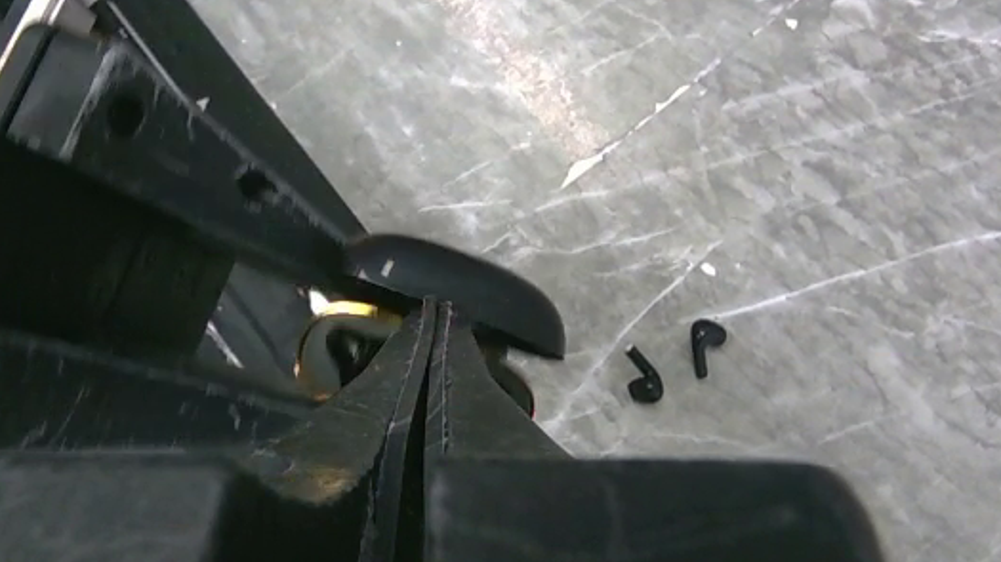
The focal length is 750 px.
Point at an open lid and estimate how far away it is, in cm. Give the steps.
Location: (468, 286)
Endpoints: (358, 238), (563, 334)
Size in the image = √((563 - 358)² + (334 - 238)²) = 226 px
Actual size ≈ 5.3 cm
Distance from the camera = focal length · actual size / size in the image = 750 · 5.3 / 226 = 17.6 cm
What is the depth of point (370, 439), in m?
0.084
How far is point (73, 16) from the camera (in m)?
0.128
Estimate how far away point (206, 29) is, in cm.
44.8
